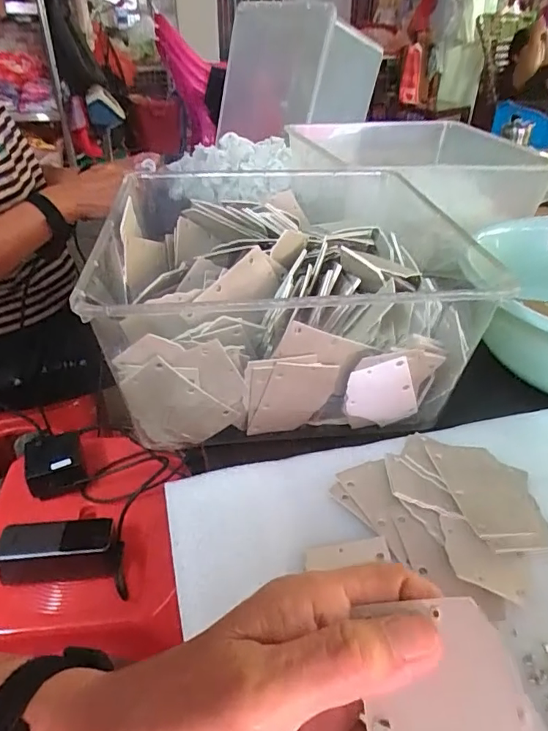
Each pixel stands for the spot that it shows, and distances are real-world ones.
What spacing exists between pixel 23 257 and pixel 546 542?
30.84 inches

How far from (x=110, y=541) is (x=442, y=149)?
0.83 m

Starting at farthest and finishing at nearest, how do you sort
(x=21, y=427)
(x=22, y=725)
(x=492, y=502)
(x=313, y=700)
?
(x=21, y=427), (x=492, y=502), (x=22, y=725), (x=313, y=700)

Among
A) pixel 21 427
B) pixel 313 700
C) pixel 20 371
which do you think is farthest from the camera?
pixel 21 427

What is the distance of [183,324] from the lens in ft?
1.29

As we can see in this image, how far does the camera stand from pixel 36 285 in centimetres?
82.8

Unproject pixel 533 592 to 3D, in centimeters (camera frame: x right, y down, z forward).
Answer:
(15.4, 13.5, 29.8)

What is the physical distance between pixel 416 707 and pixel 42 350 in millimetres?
823

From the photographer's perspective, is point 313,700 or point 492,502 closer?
point 313,700

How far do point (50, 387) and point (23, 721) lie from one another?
0.74m

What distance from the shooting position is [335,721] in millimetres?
196

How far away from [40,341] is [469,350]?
0.71m

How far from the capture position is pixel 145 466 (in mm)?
707

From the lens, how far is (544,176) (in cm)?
63.0

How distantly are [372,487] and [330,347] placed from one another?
4.10 inches

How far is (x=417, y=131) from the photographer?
0.86 metres

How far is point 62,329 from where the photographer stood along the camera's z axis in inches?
33.34

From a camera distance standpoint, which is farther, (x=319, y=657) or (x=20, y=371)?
(x=20, y=371)

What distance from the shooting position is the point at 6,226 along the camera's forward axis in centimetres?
73.9

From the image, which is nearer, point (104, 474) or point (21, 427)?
point (104, 474)

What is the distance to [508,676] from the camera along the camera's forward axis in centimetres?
15.7

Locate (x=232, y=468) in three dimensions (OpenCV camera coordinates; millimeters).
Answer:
(-31, 78, 380)

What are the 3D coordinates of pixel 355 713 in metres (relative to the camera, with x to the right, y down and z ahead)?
(0.032, 0.135, 0.194)
